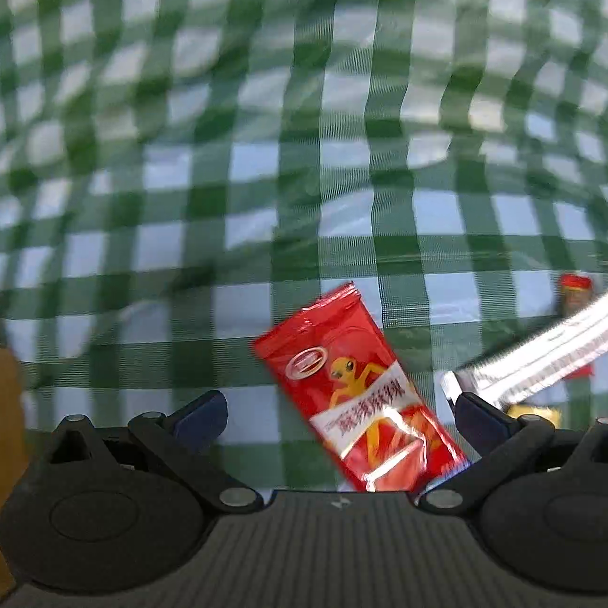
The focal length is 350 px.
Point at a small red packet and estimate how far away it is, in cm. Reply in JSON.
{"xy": [328, 355], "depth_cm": 17.6}
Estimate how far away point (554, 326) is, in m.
0.18
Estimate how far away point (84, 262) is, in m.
0.19
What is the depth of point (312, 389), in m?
0.17
